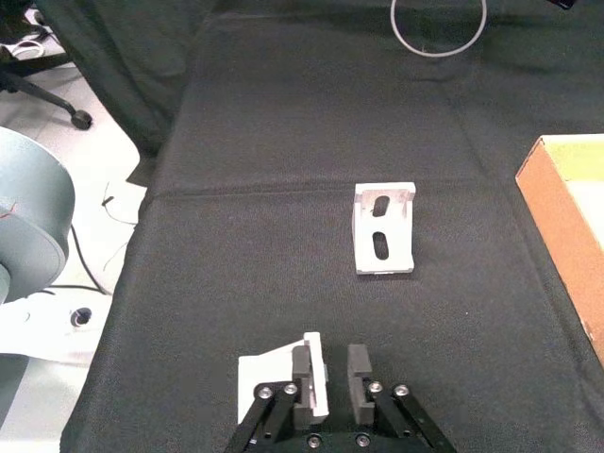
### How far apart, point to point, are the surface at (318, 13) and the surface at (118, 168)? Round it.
104 cm.

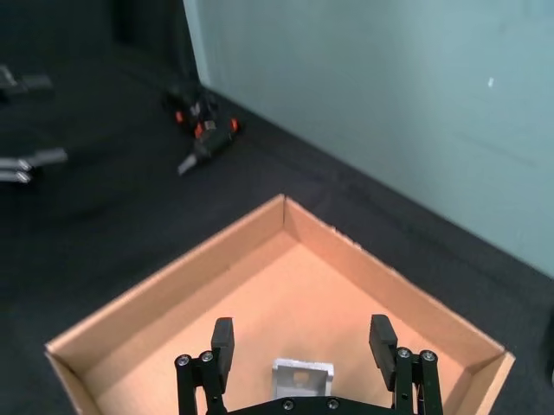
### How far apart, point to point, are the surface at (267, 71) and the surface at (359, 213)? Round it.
62 cm.

